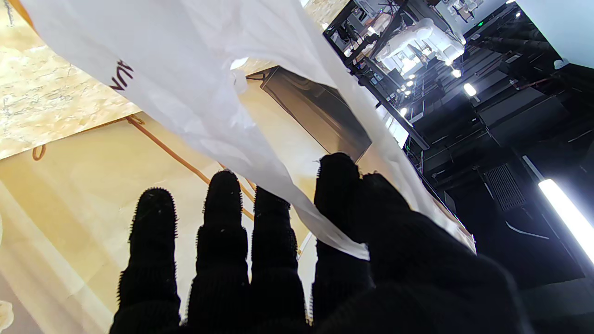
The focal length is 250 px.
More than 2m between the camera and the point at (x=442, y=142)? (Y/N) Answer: Y
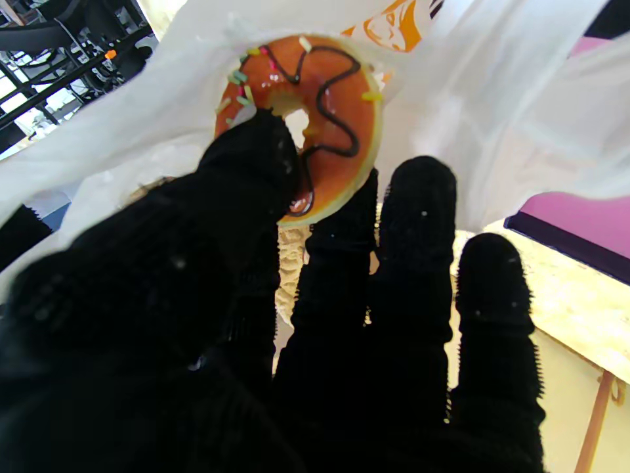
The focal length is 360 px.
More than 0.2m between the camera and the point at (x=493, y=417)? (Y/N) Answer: N
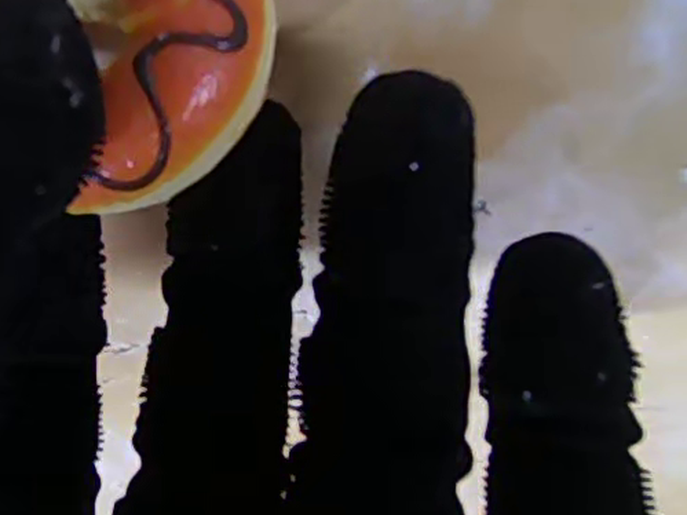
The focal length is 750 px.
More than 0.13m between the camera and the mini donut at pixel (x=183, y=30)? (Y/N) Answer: N
